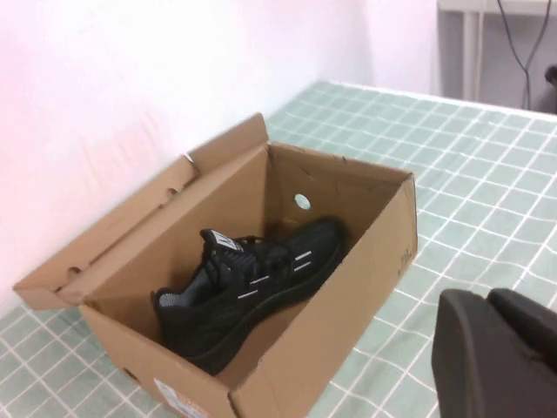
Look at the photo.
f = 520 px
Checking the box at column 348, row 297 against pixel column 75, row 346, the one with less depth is the box at column 348, row 297.
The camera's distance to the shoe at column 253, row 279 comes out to 57.5 centimetres.
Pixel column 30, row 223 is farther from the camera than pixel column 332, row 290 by 24.3 centimetres.
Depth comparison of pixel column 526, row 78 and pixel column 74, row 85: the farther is pixel column 526, row 78.
